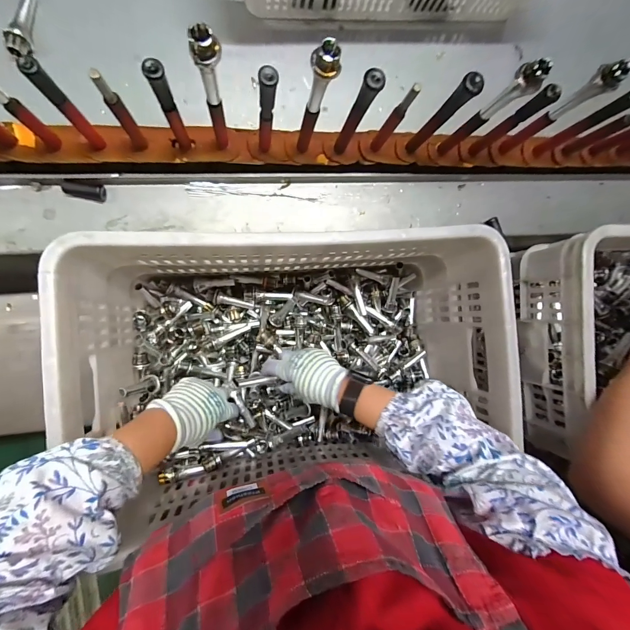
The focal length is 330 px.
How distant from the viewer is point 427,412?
402 millimetres

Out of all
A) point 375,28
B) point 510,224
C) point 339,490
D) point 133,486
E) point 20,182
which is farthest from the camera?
point 510,224

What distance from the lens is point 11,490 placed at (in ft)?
0.863

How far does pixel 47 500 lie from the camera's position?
257mm

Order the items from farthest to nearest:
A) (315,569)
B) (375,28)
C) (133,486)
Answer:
(375,28)
(133,486)
(315,569)

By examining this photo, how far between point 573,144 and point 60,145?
2.487 ft

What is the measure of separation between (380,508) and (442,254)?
38.6 centimetres

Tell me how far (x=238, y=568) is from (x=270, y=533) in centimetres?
2.9

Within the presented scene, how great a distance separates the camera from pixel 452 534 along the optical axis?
24.8 cm

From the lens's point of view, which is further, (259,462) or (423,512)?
(259,462)

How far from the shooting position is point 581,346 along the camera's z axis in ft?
1.485

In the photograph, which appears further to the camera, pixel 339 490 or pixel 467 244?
pixel 467 244

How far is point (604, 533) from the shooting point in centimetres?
27.1

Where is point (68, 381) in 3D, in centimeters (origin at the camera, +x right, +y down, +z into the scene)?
(-26.2, 7.0, 34.5)

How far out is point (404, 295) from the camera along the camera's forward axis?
2.087ft

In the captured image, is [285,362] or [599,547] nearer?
[599,547]

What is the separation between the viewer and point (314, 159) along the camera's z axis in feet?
1.541

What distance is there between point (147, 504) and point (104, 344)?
0.220 meters

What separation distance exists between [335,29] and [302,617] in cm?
68.6

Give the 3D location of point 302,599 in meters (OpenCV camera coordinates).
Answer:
(-0.007, 0.152, 0.173)

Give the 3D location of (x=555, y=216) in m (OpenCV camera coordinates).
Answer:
(0.423, -0.174, 0.586)

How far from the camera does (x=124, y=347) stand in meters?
0.486

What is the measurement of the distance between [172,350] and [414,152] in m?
0.493
